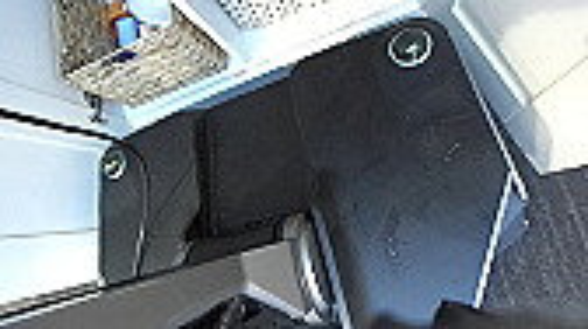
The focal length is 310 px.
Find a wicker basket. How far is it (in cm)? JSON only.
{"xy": [180, 57], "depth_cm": 64.4}
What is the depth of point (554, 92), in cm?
37.8
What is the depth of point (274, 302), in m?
0.270
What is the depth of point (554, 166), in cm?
46.0
